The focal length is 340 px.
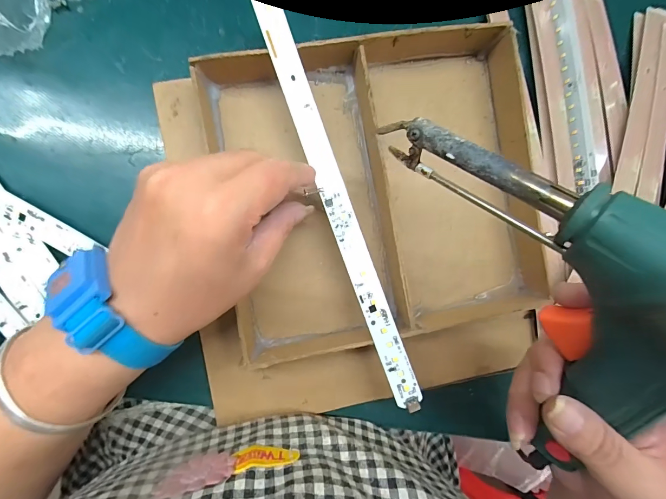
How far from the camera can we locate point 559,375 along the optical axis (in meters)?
0.169

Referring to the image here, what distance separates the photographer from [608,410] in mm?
154

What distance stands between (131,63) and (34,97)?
0.229 feet

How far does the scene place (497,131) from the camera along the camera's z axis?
0.270 meters

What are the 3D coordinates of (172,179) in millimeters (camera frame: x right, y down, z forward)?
(-69, -30, 147)

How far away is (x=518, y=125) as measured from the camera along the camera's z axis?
0.246 metres

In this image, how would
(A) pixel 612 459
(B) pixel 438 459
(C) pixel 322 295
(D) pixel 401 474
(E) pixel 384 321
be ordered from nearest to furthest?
1. (A) pixel 612 459
2. (D) pixel 401 474
3. (E) pixel 384 321
4. (C) pixel 322 295
5. (B) pixel 438 459

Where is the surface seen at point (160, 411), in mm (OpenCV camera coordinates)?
(-132, 123, 261)

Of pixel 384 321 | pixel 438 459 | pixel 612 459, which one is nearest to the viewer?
pixel 612 459

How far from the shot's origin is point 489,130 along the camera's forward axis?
10.67 inches

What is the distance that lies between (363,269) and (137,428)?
0.209 m

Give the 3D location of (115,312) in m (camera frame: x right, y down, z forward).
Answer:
(-0.099, 0.029, 0.156)

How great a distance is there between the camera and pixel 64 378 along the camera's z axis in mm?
161

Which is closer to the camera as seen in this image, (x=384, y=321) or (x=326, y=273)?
(x=384, y=321)

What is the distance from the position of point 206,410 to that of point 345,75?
10.87 inches

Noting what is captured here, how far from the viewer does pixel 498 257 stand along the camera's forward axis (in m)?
0.271

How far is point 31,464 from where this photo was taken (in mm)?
179

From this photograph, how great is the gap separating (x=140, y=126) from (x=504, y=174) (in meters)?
0.242

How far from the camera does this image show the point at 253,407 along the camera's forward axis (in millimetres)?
251

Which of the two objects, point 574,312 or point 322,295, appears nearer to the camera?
point 574,312

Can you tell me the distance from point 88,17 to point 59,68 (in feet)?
0.137

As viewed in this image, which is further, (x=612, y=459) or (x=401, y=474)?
(x=401, y=474)

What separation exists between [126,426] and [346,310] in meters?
0.189
